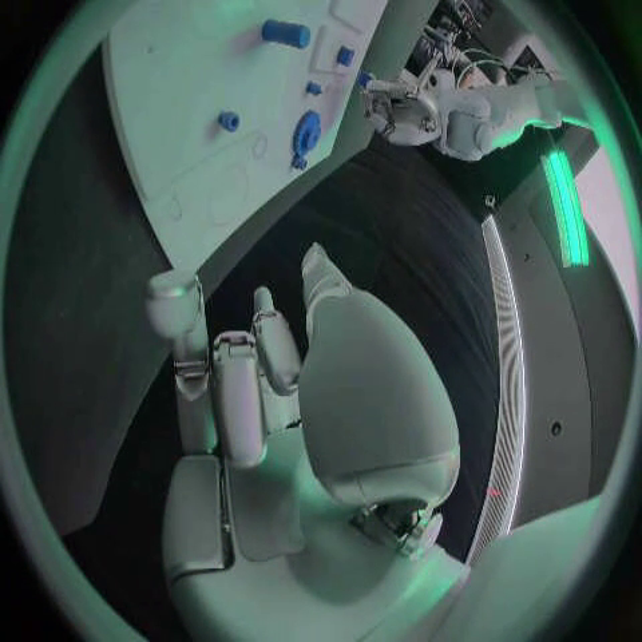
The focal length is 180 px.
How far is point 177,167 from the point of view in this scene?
0.10 metres

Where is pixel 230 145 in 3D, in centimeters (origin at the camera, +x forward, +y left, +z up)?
(13.5, 8.5, 14.0)

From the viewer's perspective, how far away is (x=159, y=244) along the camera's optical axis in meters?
0.13

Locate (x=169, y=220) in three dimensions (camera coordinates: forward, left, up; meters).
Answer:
(0.122, 0.134, 0.073)

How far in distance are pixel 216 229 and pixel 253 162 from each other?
0.08m

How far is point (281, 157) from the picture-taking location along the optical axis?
22.2cm

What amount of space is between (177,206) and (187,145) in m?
0.05

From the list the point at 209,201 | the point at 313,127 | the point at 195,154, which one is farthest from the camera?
the point at 313,127

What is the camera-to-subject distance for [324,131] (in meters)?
0.27

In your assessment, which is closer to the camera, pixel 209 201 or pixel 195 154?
pixel 195 154

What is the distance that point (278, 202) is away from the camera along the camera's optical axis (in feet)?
1.03

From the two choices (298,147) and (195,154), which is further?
(298,147)

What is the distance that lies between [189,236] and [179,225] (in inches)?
0.80

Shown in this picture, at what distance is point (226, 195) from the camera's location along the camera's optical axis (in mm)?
177

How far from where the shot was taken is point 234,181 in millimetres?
174

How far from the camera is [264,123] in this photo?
0.15 metres

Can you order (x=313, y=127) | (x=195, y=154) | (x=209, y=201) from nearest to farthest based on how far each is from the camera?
(x=195, y=154)
(x=209, y=201)
(x=313, y=127)

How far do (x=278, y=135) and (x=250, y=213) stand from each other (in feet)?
0.33

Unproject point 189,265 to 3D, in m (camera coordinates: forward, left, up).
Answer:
(0.181, 0.152, 0.053)

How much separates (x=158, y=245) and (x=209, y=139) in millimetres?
93

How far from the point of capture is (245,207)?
22.4cm

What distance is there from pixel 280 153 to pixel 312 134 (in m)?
0.06

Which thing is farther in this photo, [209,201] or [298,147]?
[298,147]
